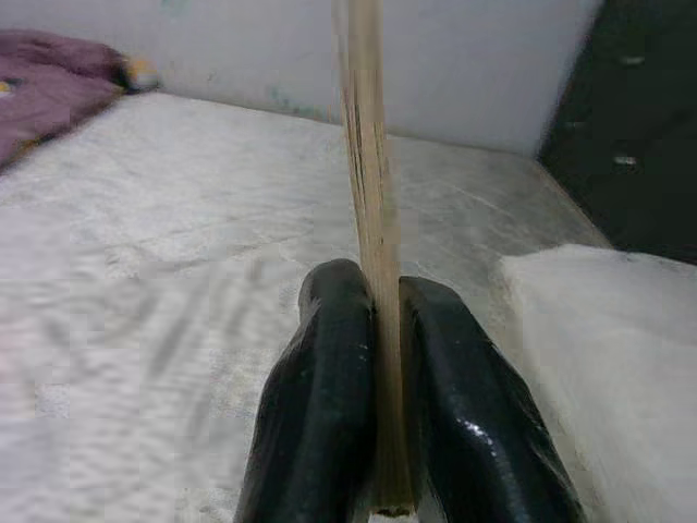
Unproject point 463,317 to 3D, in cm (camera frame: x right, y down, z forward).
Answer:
(1.8, 0.9, 7.3)

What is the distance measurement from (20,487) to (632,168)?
111.4cm

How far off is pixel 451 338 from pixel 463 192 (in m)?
1.07

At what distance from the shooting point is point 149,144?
1.01 meters

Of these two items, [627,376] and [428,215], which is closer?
[627,376]

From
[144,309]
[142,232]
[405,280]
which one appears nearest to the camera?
[405,280]

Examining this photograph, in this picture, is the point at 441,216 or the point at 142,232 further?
the point at 441,216

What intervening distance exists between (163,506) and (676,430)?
1.552ft

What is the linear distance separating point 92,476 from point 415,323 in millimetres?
455

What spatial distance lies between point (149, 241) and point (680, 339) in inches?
28.87

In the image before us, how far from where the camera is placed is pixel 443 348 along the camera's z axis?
67mm

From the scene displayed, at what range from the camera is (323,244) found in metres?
0.79

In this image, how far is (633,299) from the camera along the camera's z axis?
1.818 feet

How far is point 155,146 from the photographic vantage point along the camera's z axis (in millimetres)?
1009

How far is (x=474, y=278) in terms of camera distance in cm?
78.7

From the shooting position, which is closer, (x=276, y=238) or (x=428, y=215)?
(x=276, y=238)

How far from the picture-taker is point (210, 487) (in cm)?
41.4

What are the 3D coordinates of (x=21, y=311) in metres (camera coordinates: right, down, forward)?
(-0.414, 0.063, 0.555)

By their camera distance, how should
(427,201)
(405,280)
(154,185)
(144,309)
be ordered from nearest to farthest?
(405,280) < (144,309) < (154,185) < (427,201)

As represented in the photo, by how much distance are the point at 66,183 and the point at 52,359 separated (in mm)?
450

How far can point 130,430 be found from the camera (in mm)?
447

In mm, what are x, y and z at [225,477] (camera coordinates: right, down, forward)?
(-120, 208, 424)

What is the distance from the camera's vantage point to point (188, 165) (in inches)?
37.91
